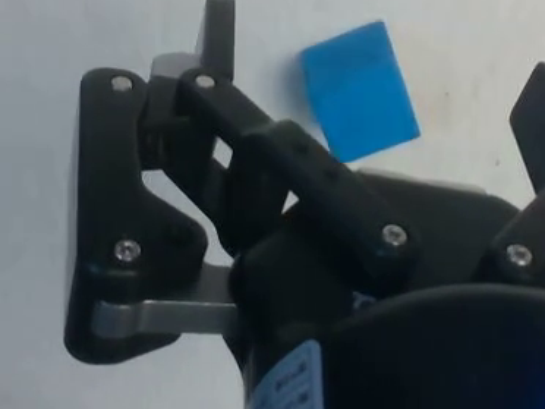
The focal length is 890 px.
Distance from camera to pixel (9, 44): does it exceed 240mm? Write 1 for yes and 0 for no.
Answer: 1
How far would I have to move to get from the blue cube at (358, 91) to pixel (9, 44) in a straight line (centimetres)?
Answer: It's about 19.7cm.
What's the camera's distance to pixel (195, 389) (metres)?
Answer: Depth: 0.669m.
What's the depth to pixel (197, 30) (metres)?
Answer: Estimated at 0.494m.
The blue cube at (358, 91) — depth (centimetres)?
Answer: About 46.1cm from the camera.
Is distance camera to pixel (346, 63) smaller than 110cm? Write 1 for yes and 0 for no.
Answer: 1
